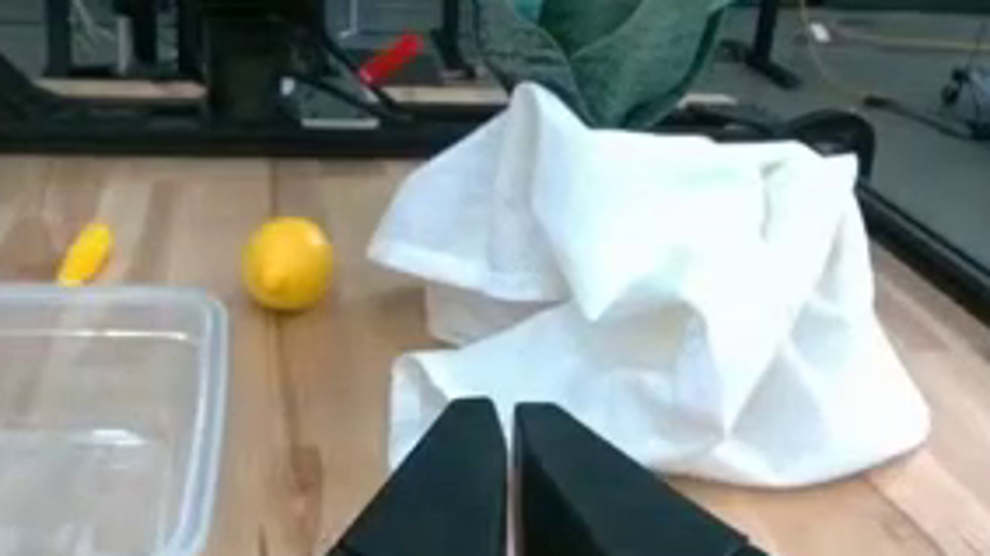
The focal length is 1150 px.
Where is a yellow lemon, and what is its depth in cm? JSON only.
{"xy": [285, 253], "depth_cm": 51.3}
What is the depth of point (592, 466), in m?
0.090
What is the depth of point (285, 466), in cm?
41.2
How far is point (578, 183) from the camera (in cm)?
42.6
